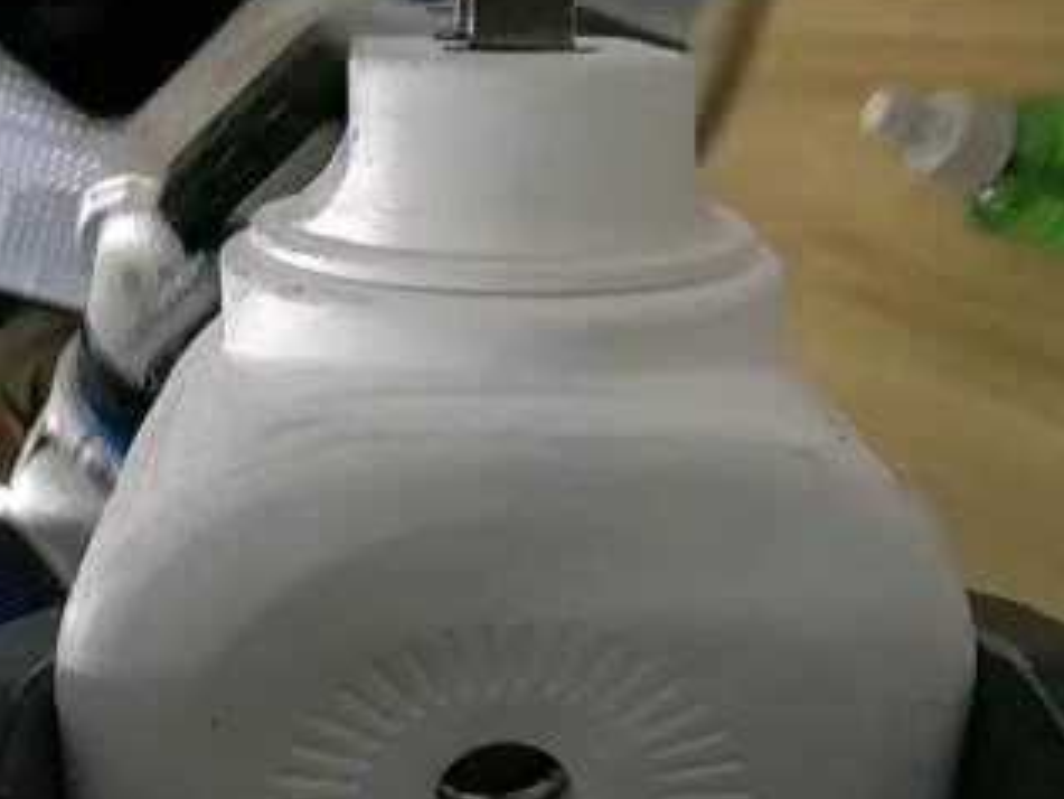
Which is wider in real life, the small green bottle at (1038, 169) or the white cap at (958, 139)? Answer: the small green bottle
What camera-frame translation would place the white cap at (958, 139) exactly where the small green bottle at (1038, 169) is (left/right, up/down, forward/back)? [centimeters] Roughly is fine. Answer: 3 cm right, 1 cm down, 1 cm forward
